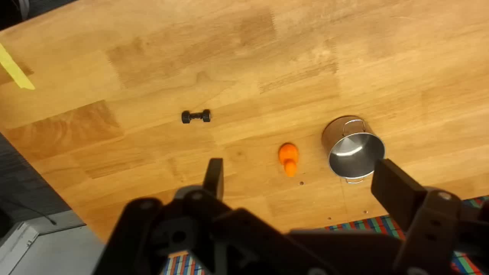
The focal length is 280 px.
Q: Does the width of the duck @ (288,156) exceed 0.9 inches? (yes/no)
A: Yes
Q: Tell me how long the duck @ (288,156) is, end to end.
A: It comes to about 2.5 inches.
